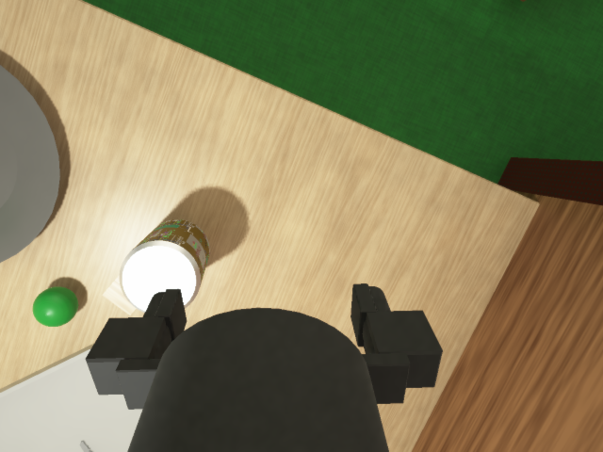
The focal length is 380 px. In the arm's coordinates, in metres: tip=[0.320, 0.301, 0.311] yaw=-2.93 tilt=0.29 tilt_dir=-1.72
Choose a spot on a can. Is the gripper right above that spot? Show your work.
Can: at (166, 264)
Where the gripper would land: (253, 209)
Gap right in the image ≈ -0.083 m
Gap up in the image ≈ -0.029 m
Image right, in the arm's axes = (cos(yaw), sin(yaw)) = (cos(-2.93), sin(-2.93)) = (-0.978, -0.210)
Image up, in the arm's axes = (-sin(yaw), cos(yaw)) = (0.210, -0.978)
Move = gap right * image right + gap up * image up = -0.083 * (-0.978, -0.210) + (-0.029) * (0.210, -0.978) = (0.075, 0.046) m
New position = tip + move = (0.320, 0.301) + (0.075, 0.046) = (0.395, 0.347) m
Length of the move = sqrt(0.075^2 + 0.046^2) = 0.088 m
Lined up (within 0.02 m)? 0.088 >= 0.02, so no
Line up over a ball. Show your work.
Ball: at (55, 306)
Where the gripper would land: (253, 209)
Gap right in the image ≈ -0.220 m
Gap up in the image ≈ -0.091 m
Image right, in the arm's axes = (cos(yaw), sin(yaw)) = (cos(-2.93), sin(-2.93)) = (-0.978, -0.210)
Image up, in the arm's axes = (-sin(yaw), cos(yaw)) = (0.210, -0.978)
Move = gap right * image right + gap up * image up = -0.220 * (-0.978, -0.210) + (-0.091) * (0.210, -0.978) = (0.196, 0.135) m
New position = tip + move = (0.320, 0.301) + (0.196, 0.135) = (0.516, 0.436) m
Length of the move = sqrt(0.196^2 + 0.135^2) = 0.238 m
Lined up before the move (within 0.02 m)? 0.238 >= 0.02, so no
